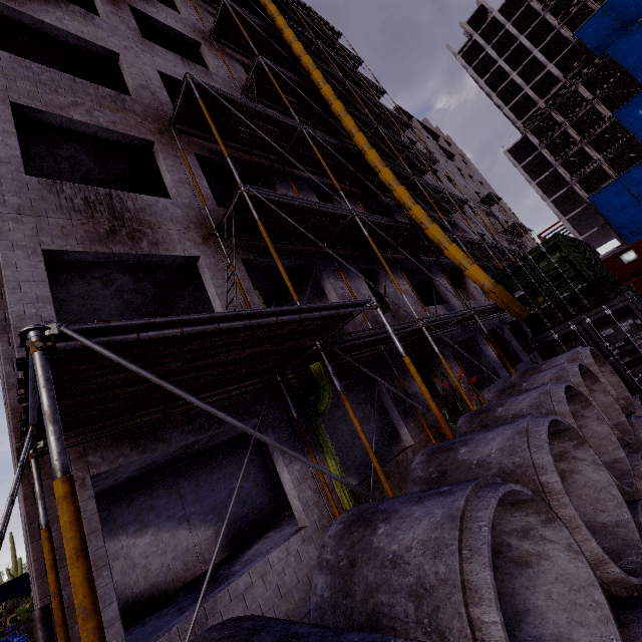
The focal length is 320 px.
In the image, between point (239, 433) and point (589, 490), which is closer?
point (589, 490)

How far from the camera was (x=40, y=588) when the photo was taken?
3797mm

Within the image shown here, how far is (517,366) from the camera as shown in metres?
16.3

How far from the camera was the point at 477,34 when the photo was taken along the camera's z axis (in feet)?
203

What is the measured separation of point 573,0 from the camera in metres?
54.9

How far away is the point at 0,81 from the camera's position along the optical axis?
695 cm

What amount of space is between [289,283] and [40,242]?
14.6ft

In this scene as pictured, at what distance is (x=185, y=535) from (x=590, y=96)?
71.9 meters

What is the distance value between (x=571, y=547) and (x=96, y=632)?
8.88 feet

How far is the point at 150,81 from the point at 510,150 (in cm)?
6569

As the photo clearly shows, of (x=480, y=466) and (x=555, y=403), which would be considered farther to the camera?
(x=555, y=403)

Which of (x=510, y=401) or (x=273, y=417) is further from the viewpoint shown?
(x=273, y=417)

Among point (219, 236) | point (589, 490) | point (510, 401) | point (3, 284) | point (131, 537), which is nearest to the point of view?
point (589, 490)

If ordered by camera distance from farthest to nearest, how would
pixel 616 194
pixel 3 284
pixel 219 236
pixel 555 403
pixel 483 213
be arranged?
pixel 616 194 > pixel 483 213 > pixel 219 236 > pixel 3 284 > pixel 555 403

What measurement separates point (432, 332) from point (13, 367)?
11568 mm

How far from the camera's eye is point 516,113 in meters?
62.3

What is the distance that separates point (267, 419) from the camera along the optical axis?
6.51 metres

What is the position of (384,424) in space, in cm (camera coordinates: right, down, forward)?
(195, 318, 984)

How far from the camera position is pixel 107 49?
32.4ft

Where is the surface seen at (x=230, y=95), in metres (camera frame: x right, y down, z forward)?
(-2.59, -6.41, 9.14)

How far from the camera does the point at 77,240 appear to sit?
20.1ft

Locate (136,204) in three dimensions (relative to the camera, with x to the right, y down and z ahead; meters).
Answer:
(-4.24, -2.69, 7.40)

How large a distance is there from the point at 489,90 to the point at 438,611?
3208 inches
